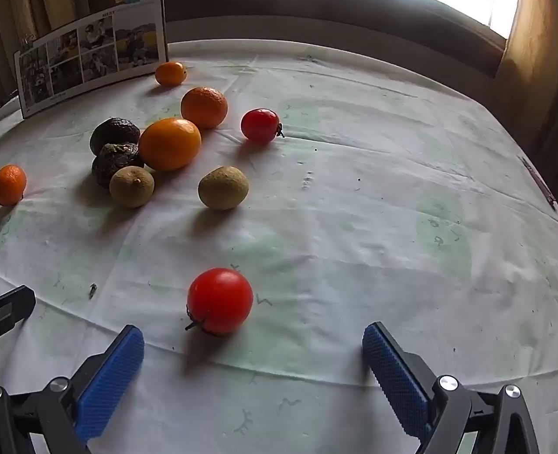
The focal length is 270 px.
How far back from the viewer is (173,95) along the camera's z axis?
271 millimetres

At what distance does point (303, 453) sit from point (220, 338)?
0.062 m

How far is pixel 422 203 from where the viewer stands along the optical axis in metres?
0.173

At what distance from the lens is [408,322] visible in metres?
0.117

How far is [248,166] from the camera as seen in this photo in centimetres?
18.3

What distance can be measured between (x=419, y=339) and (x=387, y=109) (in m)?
0.260

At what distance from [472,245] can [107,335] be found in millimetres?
228

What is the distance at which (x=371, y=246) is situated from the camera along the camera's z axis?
0.474 feet

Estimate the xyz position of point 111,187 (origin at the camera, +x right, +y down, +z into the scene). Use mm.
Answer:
(-102, -27, 141)

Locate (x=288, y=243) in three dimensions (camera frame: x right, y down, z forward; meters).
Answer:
(0.005, 0.009, 0.142)

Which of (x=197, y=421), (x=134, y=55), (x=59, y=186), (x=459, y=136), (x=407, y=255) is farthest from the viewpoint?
(x=134, y=55)

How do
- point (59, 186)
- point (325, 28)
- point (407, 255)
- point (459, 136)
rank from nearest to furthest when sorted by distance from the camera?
point (407, 255) → point (59, 186) → point (459, 136) → point (325, 28)

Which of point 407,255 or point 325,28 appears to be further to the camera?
point 325,28

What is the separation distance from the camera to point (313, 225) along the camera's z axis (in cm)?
15.1

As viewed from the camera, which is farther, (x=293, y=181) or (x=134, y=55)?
(x=134, y=55)

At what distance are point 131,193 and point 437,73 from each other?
826 millimetres

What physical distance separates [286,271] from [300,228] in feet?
0.096

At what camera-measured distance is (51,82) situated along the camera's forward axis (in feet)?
0.923

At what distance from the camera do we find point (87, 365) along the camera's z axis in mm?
64

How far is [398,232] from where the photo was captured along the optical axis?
6.05 inches

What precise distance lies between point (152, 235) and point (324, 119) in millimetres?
186

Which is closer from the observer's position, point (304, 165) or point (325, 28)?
point (304, 165)

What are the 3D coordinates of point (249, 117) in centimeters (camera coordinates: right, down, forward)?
(-2.1, -8.4, 19.2)
